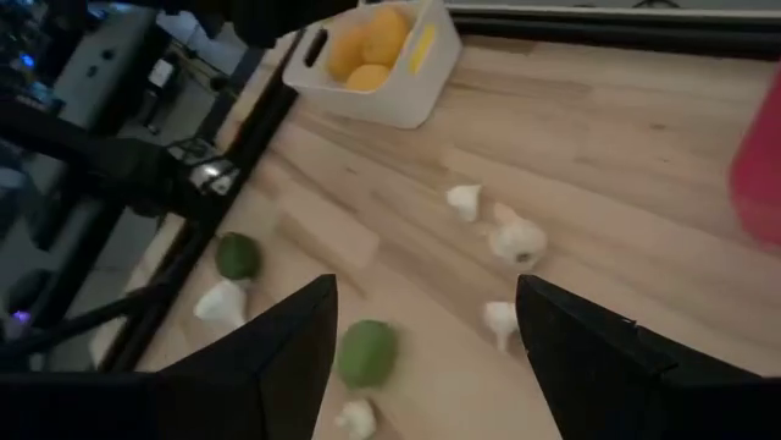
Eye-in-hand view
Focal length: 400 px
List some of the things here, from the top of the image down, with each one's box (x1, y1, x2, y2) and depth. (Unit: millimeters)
- white plastic basket: [283, 0, 461, 128], 413 mm
- orange fruit: [362, 6, 410, 67], 455 mm
- orange fruit: [327, 27, 365, 82], 494 mm
- orange fruit: [345, 65, 389, 92], 444 mm
- white garlic bulb: [445, 185, 482, 222], 354 mm
- white garlic bulb: [488, 204, 548, 273], 294 mm
- green avocado: [215, 232, 261, 281], 498 mm
- white garlic bulb: [194, 280, 248, 328], 479 mm
- white garlic bulb: [483, 302, 519, 352], 294 mm
- green avocado: [337, 320, 398, 390], 339 mm

